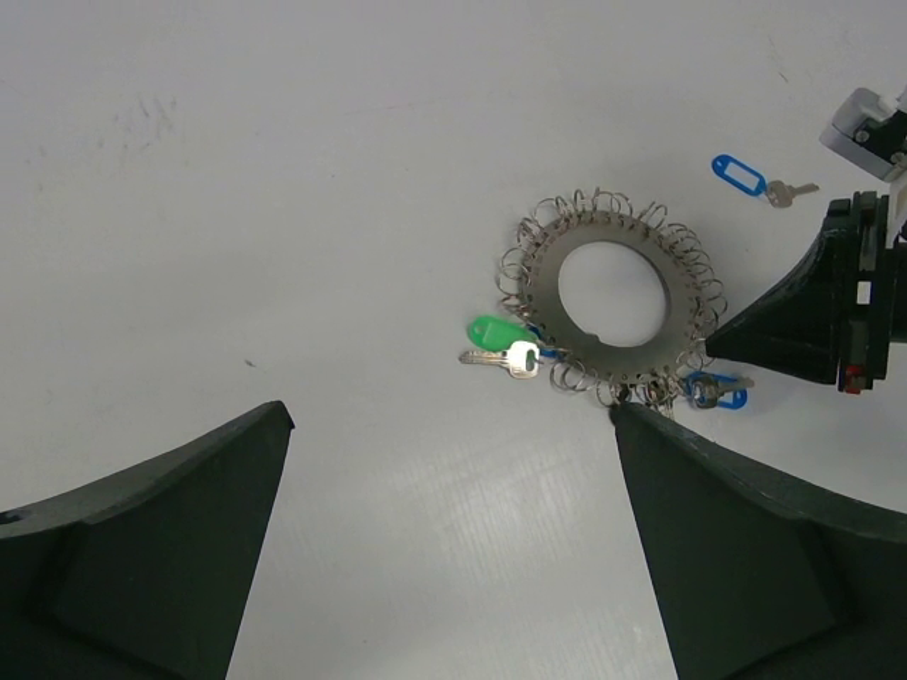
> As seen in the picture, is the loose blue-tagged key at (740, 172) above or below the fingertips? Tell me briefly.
The loose blue-tagged key at (740, 172) appears above the fingertips in the picture.
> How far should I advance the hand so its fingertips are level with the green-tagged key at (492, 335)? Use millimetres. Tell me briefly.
Looks like 161 mm.
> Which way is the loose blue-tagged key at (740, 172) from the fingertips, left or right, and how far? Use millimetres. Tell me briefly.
Something like 238 mm to the right.
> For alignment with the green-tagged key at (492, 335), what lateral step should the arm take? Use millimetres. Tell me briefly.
Maybe 25 mm to the right.
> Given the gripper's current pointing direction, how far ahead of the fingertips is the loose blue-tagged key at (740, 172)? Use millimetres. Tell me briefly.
325 mm in the pointing direction.
